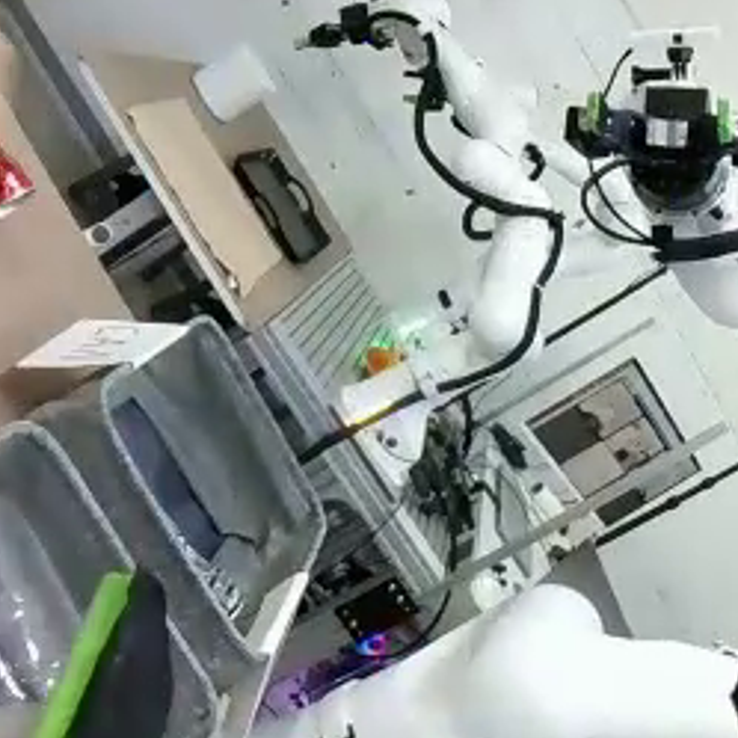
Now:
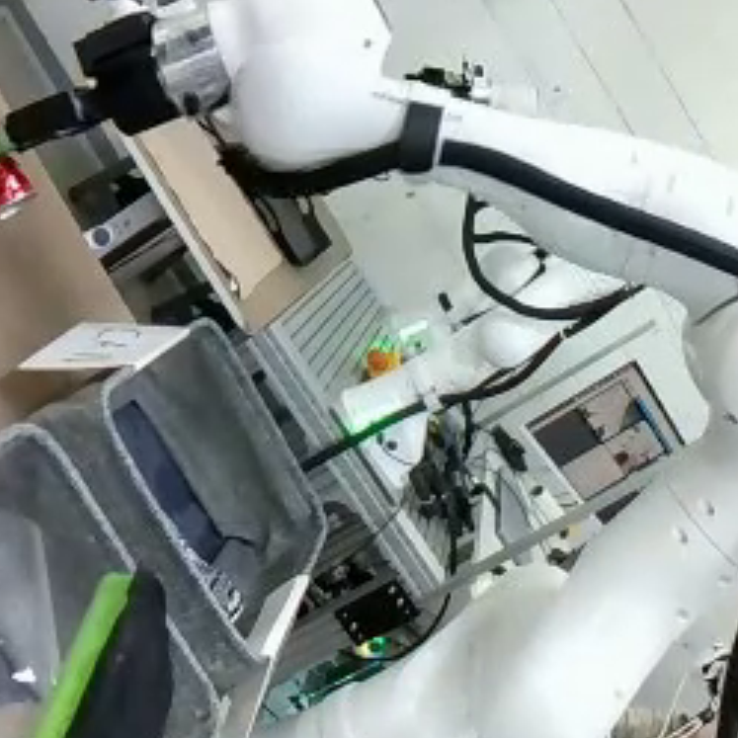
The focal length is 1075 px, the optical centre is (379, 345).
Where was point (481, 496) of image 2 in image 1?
[481, 493]
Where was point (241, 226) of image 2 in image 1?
[240, 224]
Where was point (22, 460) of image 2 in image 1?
[20, 458]
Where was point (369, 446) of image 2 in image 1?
[368, 442]
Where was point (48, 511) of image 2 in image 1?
[47, 509]
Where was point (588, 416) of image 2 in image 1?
[587, 413]
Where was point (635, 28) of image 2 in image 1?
[634, 25]
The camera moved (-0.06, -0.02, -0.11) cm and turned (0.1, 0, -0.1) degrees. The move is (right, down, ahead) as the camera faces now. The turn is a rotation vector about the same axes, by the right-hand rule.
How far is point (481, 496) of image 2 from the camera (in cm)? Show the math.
Match in image 1: (481, 493)
Lens distortion: small
With the camera's turn undone = (481, 493) rotated by (-0.1, 0, 0.1) degrees = (481, 495)
Disparity in y = 495 - 496 = -1 px, too small to triangulate
Estimated depth ≈ 240.5 cm
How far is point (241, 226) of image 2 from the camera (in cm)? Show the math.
Match in image 1: (240, 224)
Lens distortion: small
With the camera's turn undone = (240, 224) rotated by (-0.1, 0, 0.1) degrees = (240, 226)
Disparity in x = 240 - 241 = -1 px, too small to triangulate
Estimated depth ≈ 214.4 cm
